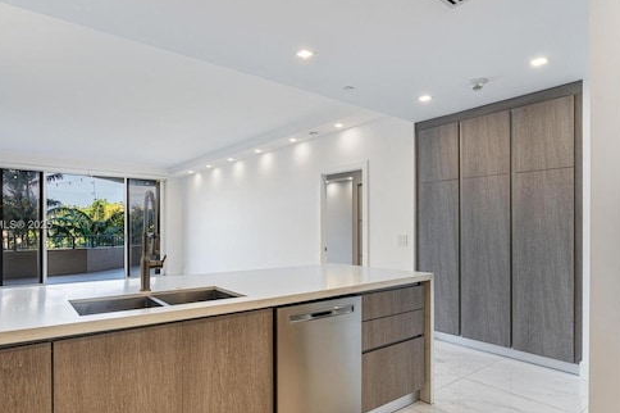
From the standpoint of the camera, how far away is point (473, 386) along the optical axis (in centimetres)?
303

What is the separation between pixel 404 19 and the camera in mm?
2349

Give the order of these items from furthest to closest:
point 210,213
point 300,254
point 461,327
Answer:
point 210,213
point 300,254
point 461,327

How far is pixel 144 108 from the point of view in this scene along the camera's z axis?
15.9 feet

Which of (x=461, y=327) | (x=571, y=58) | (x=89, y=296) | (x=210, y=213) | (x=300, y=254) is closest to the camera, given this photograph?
(x=89, y=296)

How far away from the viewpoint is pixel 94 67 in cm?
356

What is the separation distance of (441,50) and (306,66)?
38.1 inches

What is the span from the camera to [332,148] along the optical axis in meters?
5.62

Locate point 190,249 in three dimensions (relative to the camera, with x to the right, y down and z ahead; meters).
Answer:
(-3.02, 1.09, 9.44)

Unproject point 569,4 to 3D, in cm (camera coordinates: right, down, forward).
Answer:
(143, -111, 221)

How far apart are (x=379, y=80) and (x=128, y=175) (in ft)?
25.4

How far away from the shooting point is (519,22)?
240 centimetres

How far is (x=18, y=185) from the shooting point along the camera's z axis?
7904mm

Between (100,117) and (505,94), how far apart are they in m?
4.96

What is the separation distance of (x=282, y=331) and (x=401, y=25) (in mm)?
1938

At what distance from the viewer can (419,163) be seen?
456cm

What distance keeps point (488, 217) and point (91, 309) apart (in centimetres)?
359

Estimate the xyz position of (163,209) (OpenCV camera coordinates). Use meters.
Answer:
(-3.82, 0.10, 9.78)

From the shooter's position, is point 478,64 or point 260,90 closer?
point 478,64

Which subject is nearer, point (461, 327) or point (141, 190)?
point (461, 327)

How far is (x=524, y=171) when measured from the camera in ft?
12.0

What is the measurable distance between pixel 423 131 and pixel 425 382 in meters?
2.86

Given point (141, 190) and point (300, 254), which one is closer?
point (300, 254)
